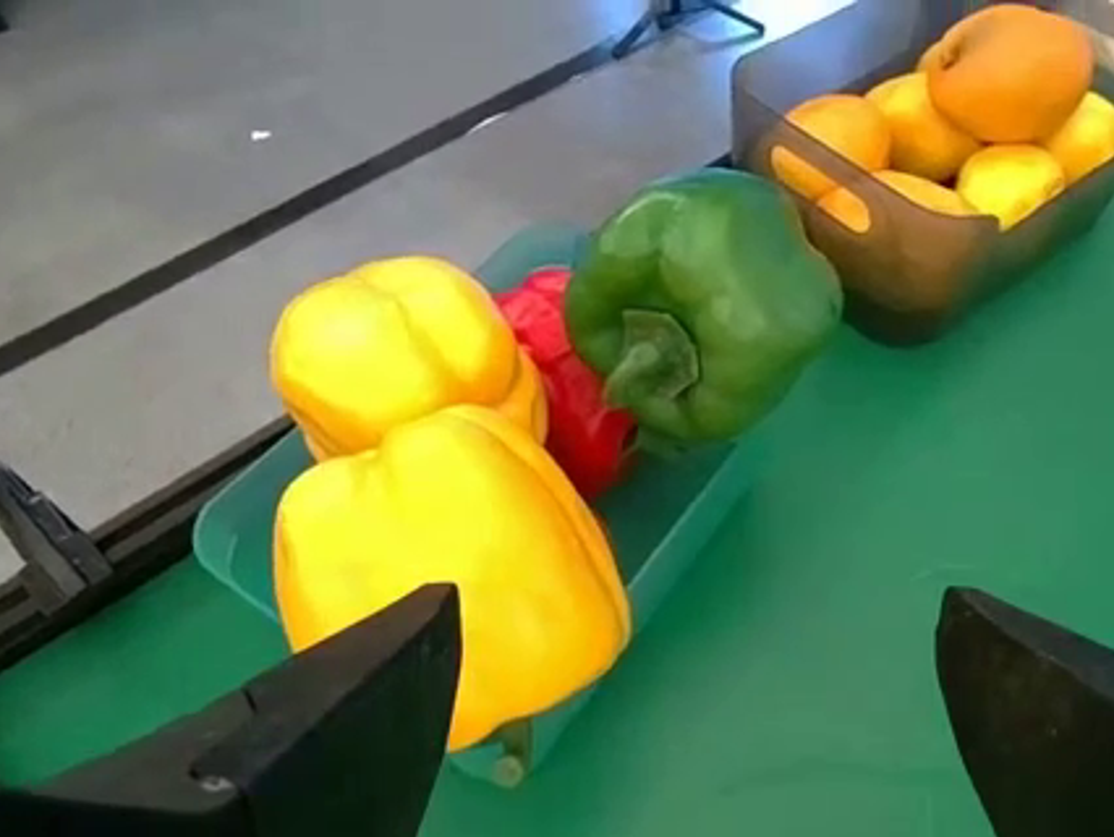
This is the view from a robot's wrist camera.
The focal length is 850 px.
Does the green pepper have a width above 200 millimetres? No
Consider the teal bin at (231, 550). Is the green pepper to its right or its left in the image? Right
Compared with the teal bin at (231, 550), is the green pepper down or up in the picture? Up
